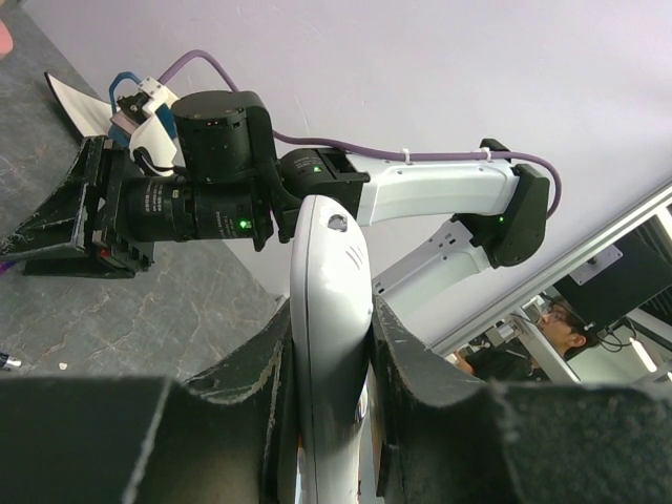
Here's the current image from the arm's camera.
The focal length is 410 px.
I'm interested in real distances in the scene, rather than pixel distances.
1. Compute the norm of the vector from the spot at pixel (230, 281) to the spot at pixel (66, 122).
The spot at pixel (230, 281) and the spot at pixel (66, 122) are 13.0 inches apart.
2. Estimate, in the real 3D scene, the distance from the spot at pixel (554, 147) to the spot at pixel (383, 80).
The spot at pixel (383, 80) lies at a distance from the spot at pixel (554, 147) of about 13.8 inches.
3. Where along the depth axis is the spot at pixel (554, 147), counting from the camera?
From the look of it, the spot at pixel (554, 147) is 30.7 inches from the camera.
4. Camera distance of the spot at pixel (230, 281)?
Seen from the camera, the spot at pixel (230, 281) lies at a depth of 27.4 inches.
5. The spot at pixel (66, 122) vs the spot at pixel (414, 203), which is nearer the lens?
In the comparison between the spot at pixel (66, 122) and the spot at pixel (414, 203), the closer to the camera is the spot at pixel (414, 203).
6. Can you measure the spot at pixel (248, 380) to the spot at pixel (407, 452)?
The spot at pixel (407, 452) lies at a distance from the spot at pixel (248, 380) of about 1.3 inches.
